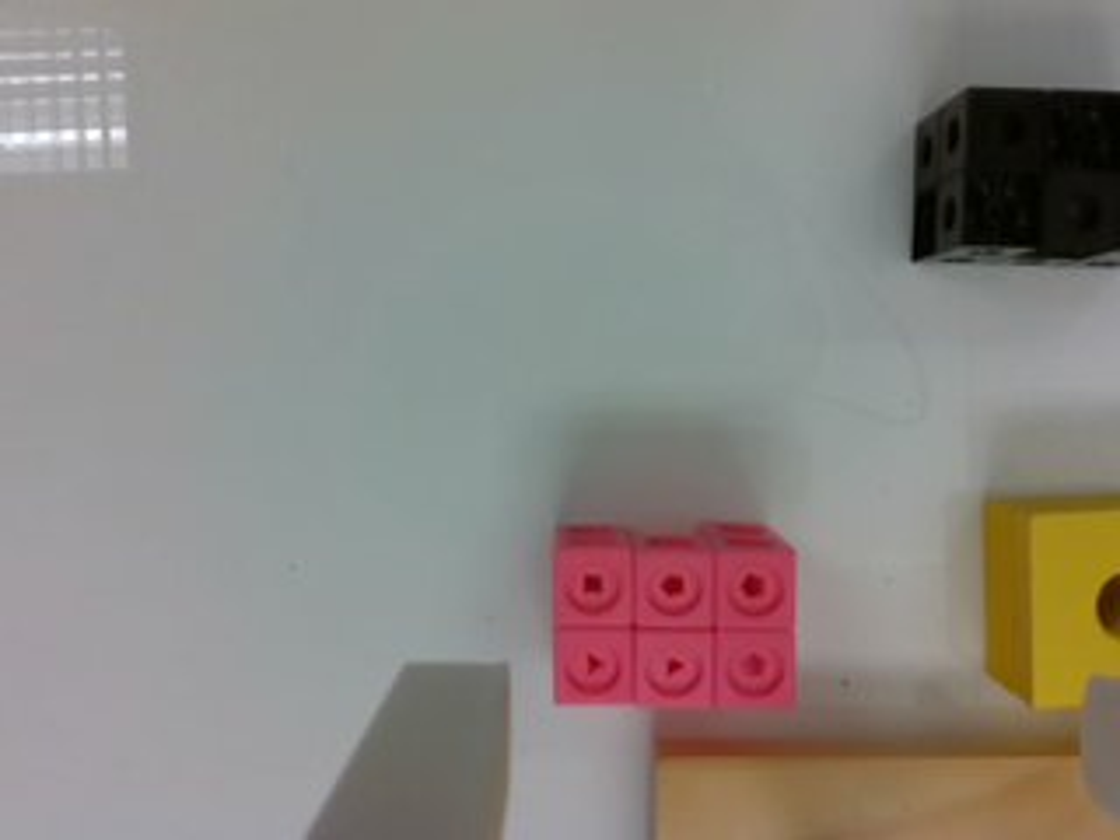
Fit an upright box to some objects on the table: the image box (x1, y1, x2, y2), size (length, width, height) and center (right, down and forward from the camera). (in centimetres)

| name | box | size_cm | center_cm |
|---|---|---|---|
| black cube block | [938, 88, 1046, 178] | [2.1, 1.9, 3.6] | [10.5, -7.0, 27.7] |
| black cube block | [924, 172, 1040, 262] | [2.2, 2.0, 3.6] | [10.5, -5.0, 27.8] |
| pink cube block | [700, 525, 798, 626] | [2.1, 1.9, 3.9] | [4.7, 3.8, 27.9] |
| pink cube block | [553, 525, 634, 626] | [2.1, 1.9, 3.8] | [0.8, 3.8, 27.9] |

